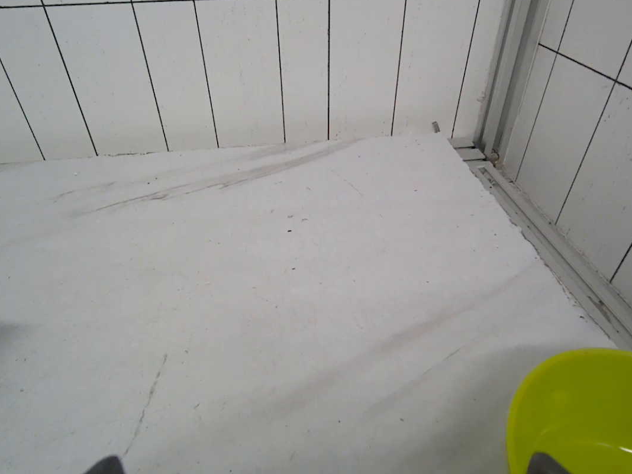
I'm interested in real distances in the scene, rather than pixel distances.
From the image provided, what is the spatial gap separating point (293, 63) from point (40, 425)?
0.358m

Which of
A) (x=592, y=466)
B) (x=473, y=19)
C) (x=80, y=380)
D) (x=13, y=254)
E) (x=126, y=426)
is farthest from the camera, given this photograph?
(x=473, y=19)

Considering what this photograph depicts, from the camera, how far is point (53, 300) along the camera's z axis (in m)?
0.273

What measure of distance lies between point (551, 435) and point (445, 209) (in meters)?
0.216

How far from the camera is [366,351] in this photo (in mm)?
239

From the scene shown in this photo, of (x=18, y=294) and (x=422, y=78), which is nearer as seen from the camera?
(x=18, y=294)

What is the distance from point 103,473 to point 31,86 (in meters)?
0.448

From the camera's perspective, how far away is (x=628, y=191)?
0.304m

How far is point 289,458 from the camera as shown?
191 millimetres

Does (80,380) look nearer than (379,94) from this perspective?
Yes

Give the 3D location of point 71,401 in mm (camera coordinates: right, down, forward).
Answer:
(-132, 83, 214)

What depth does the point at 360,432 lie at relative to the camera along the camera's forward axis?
7.89 inches

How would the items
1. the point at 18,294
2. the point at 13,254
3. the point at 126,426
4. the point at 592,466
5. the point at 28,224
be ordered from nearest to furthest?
1. the point at 592,466
2. the point at 126,426
3. the point at 18,294
4. the point at 13,254
5. the point at 28,224

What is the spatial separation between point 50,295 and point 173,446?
0.152 metres

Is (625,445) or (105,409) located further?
(105,409)

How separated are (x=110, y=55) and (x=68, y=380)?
308 millimetres

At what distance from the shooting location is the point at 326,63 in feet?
1.388

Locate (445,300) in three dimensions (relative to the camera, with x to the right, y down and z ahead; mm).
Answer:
(89, 41, 273)

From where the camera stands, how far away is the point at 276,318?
260 millimetres

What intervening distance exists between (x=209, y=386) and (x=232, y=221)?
0.157 metres

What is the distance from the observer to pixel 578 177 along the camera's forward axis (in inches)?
13.91

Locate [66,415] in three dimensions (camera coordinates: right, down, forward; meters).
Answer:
(-0.132, 0.088, 0.208)

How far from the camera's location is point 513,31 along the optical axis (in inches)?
16.01
